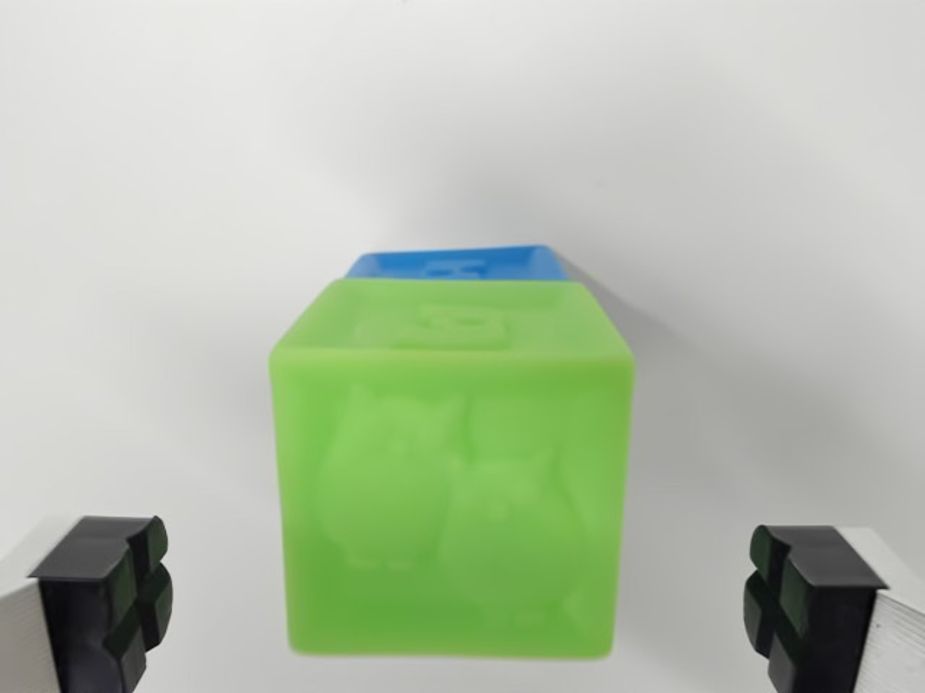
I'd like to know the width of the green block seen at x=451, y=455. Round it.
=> 5 cm.
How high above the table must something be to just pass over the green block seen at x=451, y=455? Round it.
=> 11 cm.
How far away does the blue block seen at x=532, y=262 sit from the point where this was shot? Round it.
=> 19 cm.
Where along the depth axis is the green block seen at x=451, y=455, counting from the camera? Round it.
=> 11 cm.
